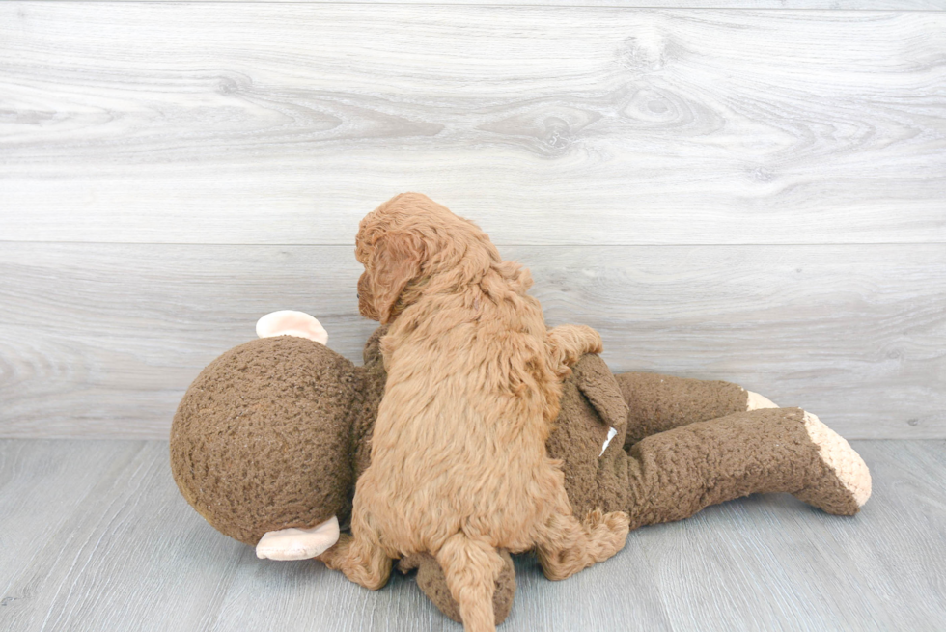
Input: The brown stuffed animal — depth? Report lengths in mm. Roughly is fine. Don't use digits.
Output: Eight hundred forty-two millimetres.
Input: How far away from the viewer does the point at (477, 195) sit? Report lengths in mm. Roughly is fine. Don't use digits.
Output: Nine hundred thirty millimetres.
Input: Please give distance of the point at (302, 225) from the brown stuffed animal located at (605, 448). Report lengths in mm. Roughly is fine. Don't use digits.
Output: Three hundred seventy-four millimetres.
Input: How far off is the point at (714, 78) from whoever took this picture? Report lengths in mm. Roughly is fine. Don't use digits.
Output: Nine hundred seventeen millimetres.
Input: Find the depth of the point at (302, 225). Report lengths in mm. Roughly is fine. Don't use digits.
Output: Nine hundred thirty-five millimetres.
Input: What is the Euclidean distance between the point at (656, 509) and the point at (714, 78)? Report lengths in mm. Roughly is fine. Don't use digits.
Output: Four hundred twenty-five millimetres.
